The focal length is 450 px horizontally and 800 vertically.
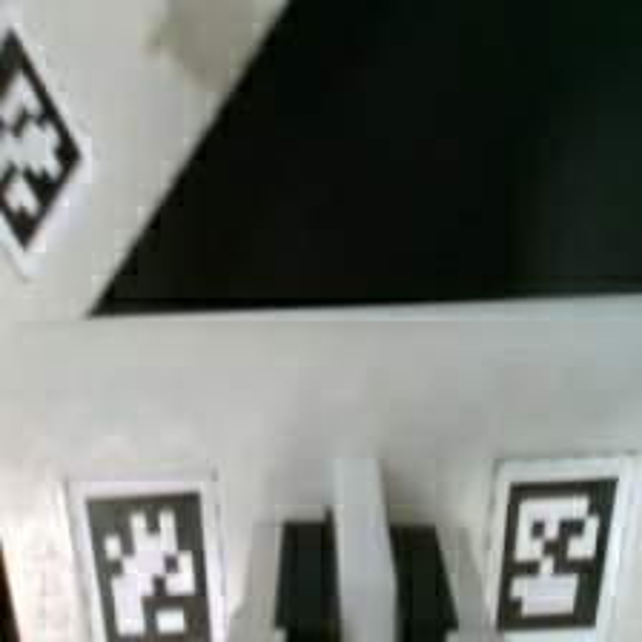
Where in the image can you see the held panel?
(345, 431)

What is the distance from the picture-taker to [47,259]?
0.105 m

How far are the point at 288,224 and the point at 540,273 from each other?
69mm

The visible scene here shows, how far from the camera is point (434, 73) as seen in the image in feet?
0.370

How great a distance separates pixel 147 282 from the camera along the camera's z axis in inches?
4.69

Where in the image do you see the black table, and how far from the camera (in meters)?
(345,230), 0.119 meters

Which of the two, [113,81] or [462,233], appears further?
[462,233]

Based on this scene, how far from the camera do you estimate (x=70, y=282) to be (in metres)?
0.106

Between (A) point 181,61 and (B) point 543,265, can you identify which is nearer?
(A) point 181,61

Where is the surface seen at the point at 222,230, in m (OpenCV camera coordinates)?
(-0.027, -0.012, 0.117)

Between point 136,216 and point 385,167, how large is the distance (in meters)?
0.061

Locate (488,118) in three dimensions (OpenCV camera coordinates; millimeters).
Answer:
(41, -28, 115)

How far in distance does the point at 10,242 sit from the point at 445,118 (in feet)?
0.345

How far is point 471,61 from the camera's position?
0.370ft

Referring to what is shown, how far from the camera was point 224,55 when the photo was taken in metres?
0.099

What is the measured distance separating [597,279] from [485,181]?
36mm

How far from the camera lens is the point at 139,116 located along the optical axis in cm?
10.0

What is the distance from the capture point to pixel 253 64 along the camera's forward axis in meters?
0.111
